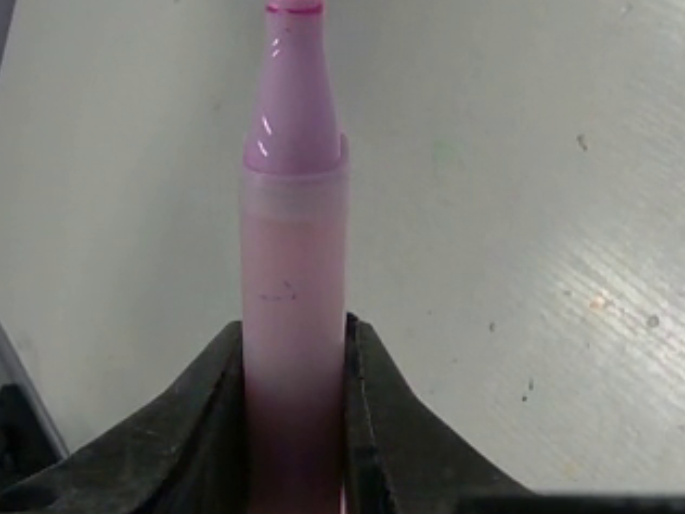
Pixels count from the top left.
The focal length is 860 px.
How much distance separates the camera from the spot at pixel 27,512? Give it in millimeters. About 70 millimeters
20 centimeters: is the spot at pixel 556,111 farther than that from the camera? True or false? True
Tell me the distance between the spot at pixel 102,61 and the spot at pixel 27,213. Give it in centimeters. About 15.2 centimeters
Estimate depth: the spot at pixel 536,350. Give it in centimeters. About 30.6 centimeters
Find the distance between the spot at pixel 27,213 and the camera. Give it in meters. About 0.631 meters
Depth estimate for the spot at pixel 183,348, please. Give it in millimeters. About 474 millimeters
